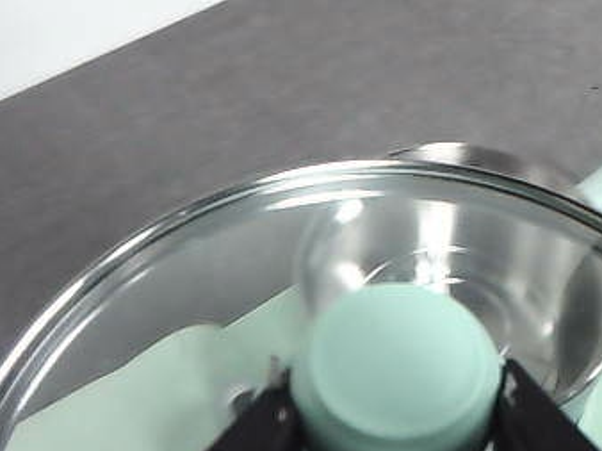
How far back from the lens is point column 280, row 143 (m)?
about 0.621 m
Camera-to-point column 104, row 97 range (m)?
about 0.662 m
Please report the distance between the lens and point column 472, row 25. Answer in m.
about 0.694 m
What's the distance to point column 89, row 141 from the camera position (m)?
about 0.634 m
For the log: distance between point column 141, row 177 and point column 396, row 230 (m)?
about 0.451 m
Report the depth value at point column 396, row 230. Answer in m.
about 0.181 m
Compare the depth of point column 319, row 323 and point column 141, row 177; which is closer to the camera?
point column 319, row 323
